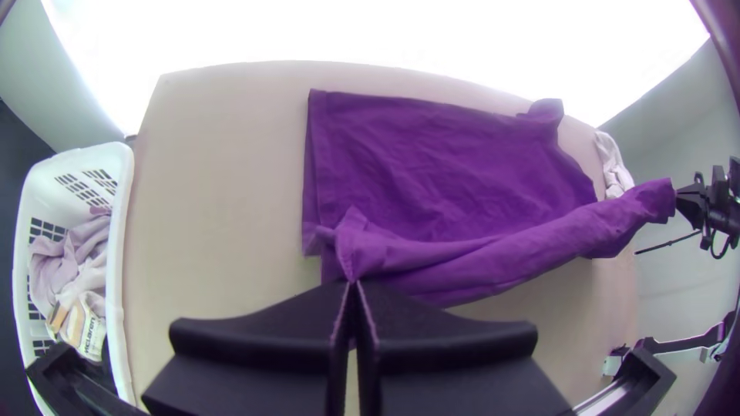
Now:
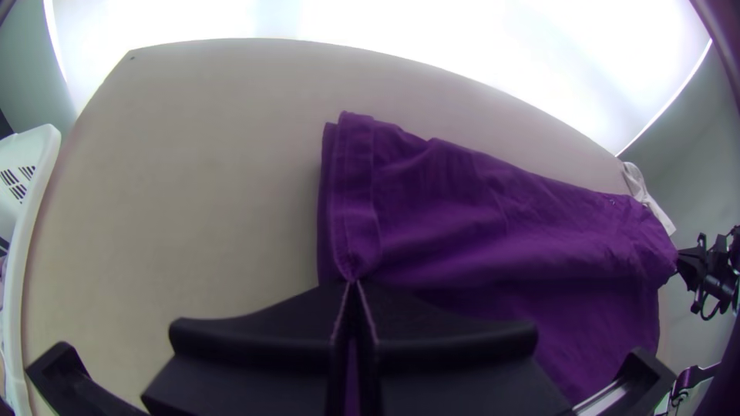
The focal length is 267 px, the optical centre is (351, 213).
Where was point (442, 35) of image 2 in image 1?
[411, 28]
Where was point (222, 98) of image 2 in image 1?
[243, 116]
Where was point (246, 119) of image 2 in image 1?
[259, 131]
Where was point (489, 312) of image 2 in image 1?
[397, 239]
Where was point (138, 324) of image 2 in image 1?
[212, 248]
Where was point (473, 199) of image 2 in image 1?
[393, 173]
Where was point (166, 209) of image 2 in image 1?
[222, 188]
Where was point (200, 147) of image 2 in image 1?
[235, 151]
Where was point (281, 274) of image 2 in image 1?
[284, 216]
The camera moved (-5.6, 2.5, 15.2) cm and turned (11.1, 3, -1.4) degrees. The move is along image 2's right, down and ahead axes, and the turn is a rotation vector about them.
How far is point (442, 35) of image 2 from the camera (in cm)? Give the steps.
Match in image 1: (411, 28)
Lens distortion: too large to triangulate
Depth by eye ≈ 38.9 cm
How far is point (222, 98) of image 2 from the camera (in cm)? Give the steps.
Match in image 1: (243, 116)
Lens distortion: too large to triangulate
Depth by eye ≈ 19.4 cm
